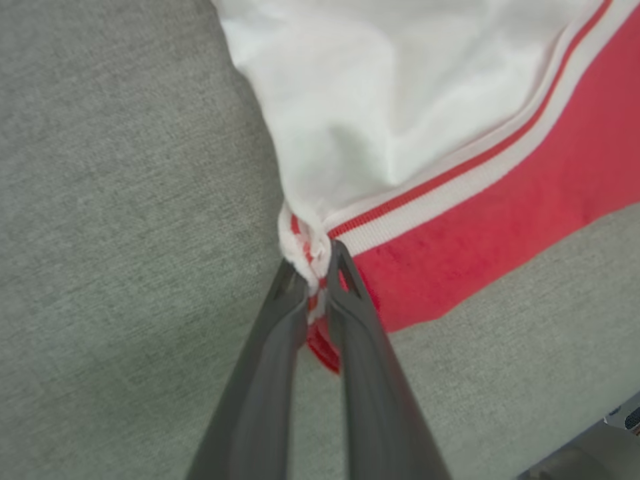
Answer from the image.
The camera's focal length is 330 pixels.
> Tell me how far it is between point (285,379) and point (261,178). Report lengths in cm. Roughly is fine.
6 centimeters
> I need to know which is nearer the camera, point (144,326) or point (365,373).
point (365,373)
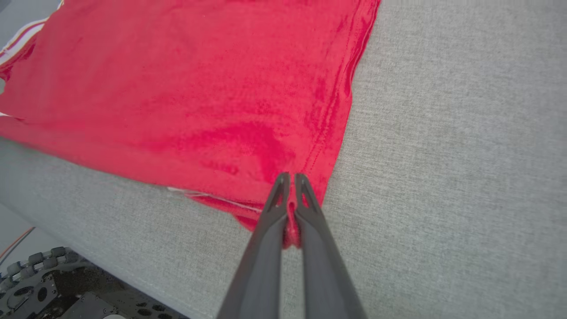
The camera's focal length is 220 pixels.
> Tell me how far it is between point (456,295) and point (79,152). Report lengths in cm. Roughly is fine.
30 centimeters
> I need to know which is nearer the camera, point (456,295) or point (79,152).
point (456,295)
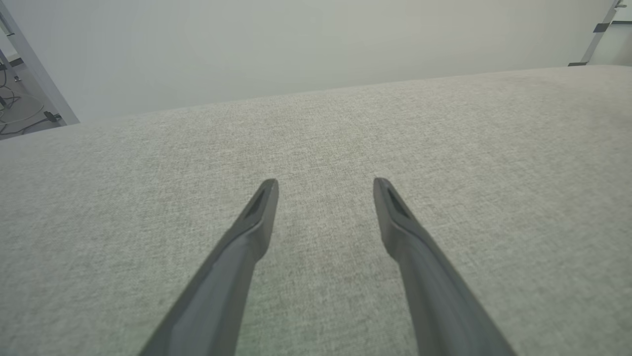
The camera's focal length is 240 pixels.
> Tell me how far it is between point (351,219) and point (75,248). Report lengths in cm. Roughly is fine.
14 centimeters
